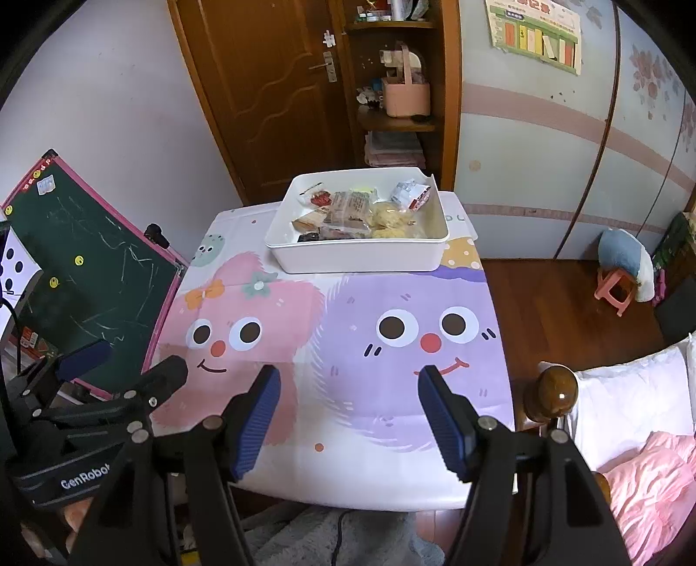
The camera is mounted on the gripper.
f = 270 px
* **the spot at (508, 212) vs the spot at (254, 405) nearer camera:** spot at (254, 405)
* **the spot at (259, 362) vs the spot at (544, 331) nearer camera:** spot at (259, 362)
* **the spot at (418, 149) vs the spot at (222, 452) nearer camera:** spot at (222, 452)
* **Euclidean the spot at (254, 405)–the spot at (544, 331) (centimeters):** 135.7
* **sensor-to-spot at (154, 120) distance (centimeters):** 78.8
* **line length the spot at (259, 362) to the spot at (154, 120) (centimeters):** 129.2
